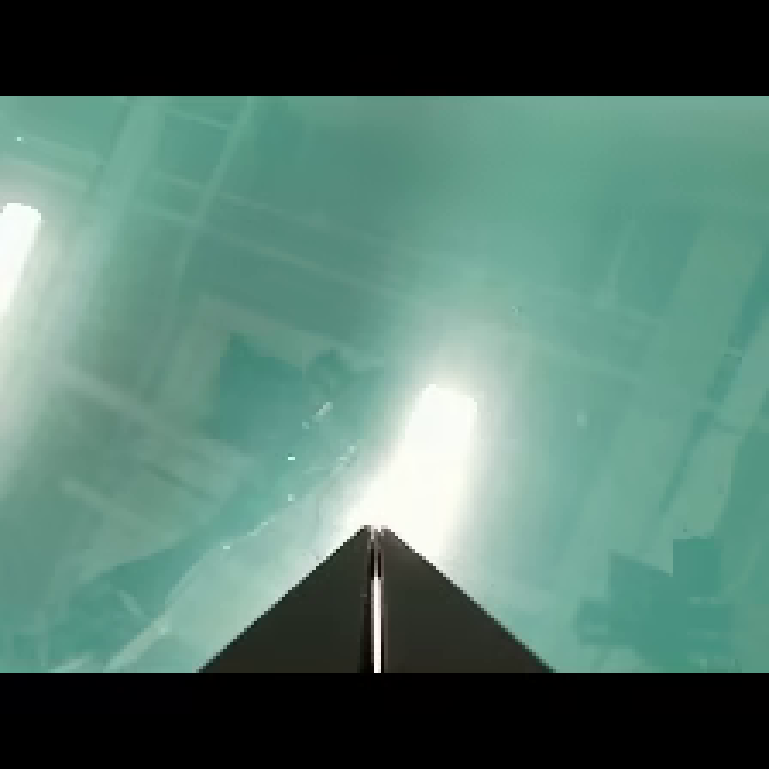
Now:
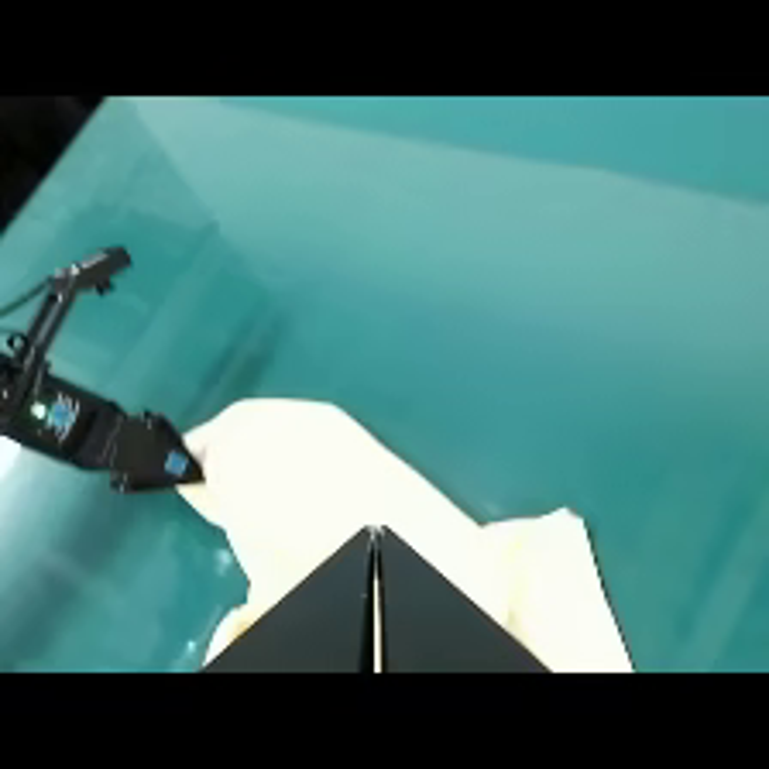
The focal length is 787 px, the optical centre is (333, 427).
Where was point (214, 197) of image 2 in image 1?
out of view
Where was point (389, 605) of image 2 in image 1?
on the gripper
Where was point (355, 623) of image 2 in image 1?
on the gripper
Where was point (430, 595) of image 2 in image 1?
on the gripper
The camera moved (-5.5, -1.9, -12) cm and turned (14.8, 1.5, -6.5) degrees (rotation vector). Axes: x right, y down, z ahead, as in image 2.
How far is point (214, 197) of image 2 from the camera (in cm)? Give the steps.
Match in image 1: out of view, so can't triangulate
Depth ≈ 79.3 cm
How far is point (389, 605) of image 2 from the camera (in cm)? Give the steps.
Match in image 1: it moves with the camera, so can't triangulate
Depth ≈ 13.1 cm
